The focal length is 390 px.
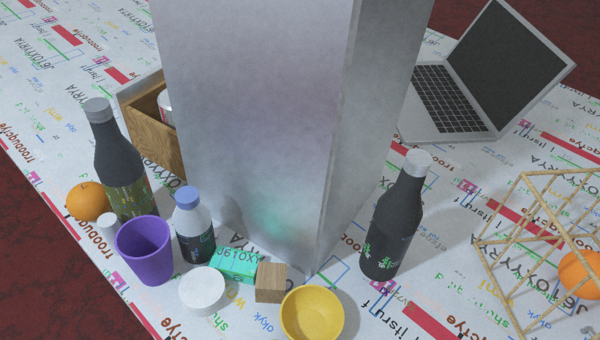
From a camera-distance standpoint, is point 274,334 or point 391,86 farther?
point 274,334

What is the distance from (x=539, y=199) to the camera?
0.49 meters

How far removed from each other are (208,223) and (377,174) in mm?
300

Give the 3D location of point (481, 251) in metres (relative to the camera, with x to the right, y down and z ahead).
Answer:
(0.296, 0.133, 0.634)

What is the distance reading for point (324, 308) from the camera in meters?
0.54

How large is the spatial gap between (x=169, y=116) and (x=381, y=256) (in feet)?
1.33

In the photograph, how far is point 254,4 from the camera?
1.123 feet

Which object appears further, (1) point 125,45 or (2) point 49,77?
(1) point 125,45

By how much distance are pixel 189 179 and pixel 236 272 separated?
0.16 metres

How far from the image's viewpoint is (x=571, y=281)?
0.56 m

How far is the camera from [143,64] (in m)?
0.95

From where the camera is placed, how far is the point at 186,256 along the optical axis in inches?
22.09

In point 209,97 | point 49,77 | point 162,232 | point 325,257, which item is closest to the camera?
point 209,97

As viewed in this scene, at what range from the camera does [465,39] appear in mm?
973

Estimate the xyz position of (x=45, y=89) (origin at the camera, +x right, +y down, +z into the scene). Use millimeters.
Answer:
(-555, -175, 862)

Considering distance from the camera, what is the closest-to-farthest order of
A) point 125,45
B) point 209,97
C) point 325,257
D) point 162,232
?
point 209,97 → point 162,232 → point 325,257 → point 125,45

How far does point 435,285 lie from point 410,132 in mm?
342

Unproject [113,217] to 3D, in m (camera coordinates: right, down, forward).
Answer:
(-0.261, 0.066, 0.551)

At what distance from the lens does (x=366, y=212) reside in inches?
26.62

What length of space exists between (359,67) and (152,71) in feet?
1.50

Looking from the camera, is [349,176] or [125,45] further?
[125,45]

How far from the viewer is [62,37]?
1.02 metres

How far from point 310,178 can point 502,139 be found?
58.3 centimetres
